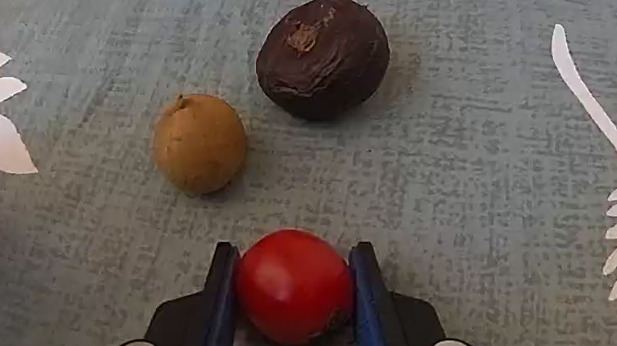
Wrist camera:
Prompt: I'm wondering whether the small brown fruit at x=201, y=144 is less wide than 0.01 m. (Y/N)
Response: N

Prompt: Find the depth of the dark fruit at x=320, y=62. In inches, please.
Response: 5.7 in

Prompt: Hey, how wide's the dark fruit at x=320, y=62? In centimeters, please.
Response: 3.9 cm

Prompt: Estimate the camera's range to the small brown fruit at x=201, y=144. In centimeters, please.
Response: 13.3 cm

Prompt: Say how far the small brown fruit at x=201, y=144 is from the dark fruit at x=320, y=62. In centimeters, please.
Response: 4.1 cm

